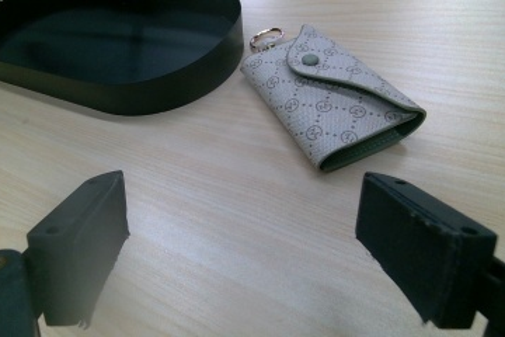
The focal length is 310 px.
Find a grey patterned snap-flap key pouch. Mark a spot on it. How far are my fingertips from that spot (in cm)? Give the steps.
Where the fingertips would meet: pixel (238, 186), depth ≈ 11.2 cm
Grey patterned snap-flap key pouch: pixel (345, 114), depth ≈ 16.6 cm
Forward = object depth − fingertip depth = 16.6 − 11.2 = 5.4 cm
Right of the fingertips ≈ 6.3 cm
Down from the fingertips ≈ -3.6 cm
Distance = √(forward² + right² + down²) = √(5.4² + 6.3² + (-3.6)²) = 9.0 cm
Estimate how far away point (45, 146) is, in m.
0.222
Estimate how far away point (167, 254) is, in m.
0.156
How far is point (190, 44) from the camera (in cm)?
26.9
